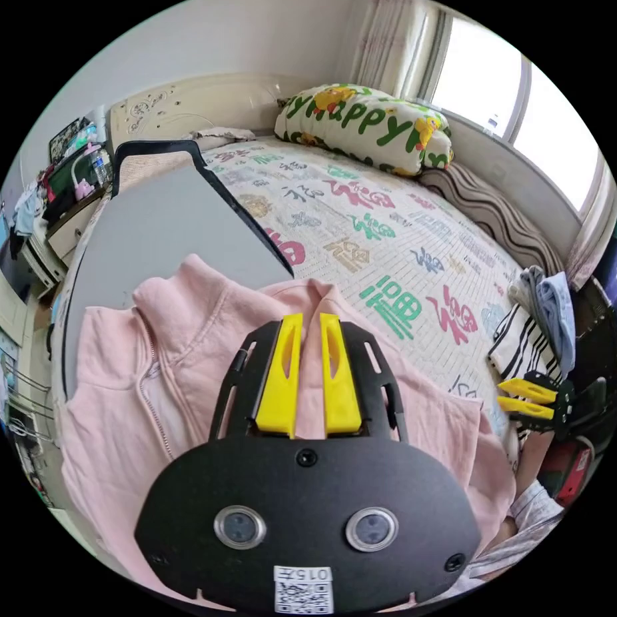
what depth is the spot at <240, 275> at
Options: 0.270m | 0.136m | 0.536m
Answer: 0.270m
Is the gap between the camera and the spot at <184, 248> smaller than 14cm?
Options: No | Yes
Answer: No
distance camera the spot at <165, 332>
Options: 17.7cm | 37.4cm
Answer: 17.7cm
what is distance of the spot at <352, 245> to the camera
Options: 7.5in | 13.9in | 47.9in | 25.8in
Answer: 13.9in
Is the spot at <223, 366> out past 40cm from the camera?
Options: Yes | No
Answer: No
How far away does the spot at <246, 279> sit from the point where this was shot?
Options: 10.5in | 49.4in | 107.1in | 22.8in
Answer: 10.5in
